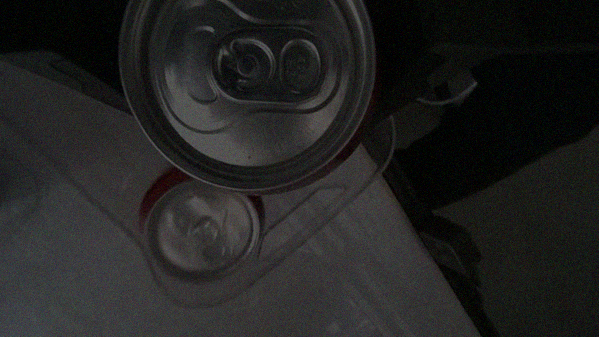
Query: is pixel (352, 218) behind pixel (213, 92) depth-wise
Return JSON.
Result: {"estimate": true}
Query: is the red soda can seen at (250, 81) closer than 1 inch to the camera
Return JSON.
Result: {"estimate": false}
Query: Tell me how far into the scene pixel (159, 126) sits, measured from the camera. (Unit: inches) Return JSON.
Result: {"estimate_in": 3}
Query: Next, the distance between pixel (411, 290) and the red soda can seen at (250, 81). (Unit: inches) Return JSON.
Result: {"estimate_in": 14}
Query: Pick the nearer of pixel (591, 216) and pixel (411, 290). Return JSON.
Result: {"estimate": "pixel (411, 290)"}
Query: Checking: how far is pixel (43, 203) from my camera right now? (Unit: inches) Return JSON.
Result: {"estimate_in": 10}
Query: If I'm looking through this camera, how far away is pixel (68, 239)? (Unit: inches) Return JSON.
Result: {"estimate_in": 10}
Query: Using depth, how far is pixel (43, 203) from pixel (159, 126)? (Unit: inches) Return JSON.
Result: {"estimate_in": 10}
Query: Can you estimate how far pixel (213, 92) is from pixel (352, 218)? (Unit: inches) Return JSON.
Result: {"estimate_in": 10}
